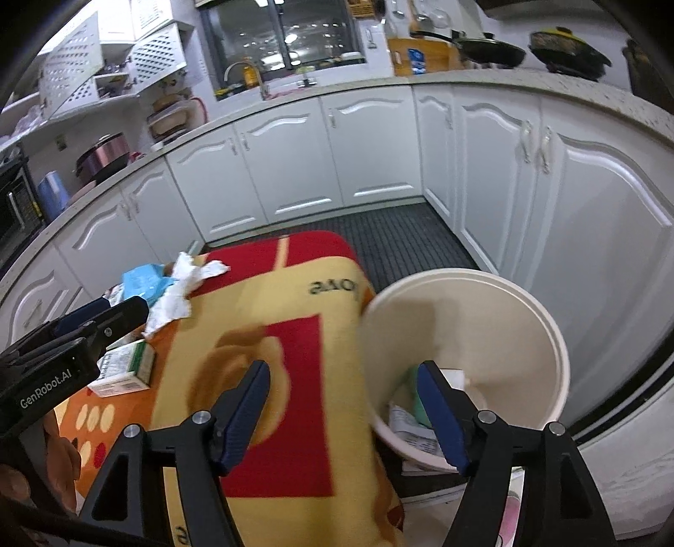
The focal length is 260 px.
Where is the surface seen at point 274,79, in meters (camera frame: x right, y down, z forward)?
(-0.438, -1.471, 1.240)

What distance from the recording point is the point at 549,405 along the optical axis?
0.192 meters

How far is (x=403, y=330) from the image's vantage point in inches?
15.02

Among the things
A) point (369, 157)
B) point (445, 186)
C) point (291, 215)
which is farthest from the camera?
point (291, 215)

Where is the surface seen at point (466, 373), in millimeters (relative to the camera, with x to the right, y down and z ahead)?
(242, 142, 441)

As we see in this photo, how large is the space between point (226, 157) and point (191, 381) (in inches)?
52.51

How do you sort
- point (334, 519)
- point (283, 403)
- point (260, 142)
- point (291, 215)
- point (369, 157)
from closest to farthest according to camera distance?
1. point (334, 519)
2. point (283, 403)
3. point (260, 142)
4. point (369, 157)
5. point (291, 215)

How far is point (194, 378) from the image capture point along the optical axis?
8.38 inches

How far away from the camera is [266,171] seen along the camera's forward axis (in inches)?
48.48

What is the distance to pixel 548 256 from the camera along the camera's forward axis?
460mm

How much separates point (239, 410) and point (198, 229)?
167.8cm

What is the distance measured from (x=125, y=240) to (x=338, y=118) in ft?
3.736

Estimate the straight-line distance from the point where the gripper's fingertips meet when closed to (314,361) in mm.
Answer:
81

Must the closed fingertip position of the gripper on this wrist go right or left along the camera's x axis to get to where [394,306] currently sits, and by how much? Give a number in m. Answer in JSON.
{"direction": "right", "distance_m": 0.072}

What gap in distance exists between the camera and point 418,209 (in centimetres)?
136.0

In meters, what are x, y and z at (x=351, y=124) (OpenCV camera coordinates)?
(0.057, -0.868, 1.083)

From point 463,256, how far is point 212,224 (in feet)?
4.629

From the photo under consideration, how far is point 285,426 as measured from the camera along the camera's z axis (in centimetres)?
16.8

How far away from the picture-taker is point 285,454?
0.153 metres

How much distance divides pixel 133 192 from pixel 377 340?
125.3 cm

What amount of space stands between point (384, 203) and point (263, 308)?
4.363 feet

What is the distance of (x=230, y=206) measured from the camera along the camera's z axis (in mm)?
1356

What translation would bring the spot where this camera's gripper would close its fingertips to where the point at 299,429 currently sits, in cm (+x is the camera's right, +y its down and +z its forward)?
(-3.0, 5.6, 3.6)

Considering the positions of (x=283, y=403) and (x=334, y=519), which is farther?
(x=283, y=403)

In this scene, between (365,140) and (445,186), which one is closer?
(445,186)

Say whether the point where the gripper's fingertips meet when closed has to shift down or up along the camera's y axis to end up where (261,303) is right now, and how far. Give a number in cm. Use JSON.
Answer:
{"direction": "up", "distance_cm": 3.1}

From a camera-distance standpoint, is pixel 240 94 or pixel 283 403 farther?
pixel 240 94
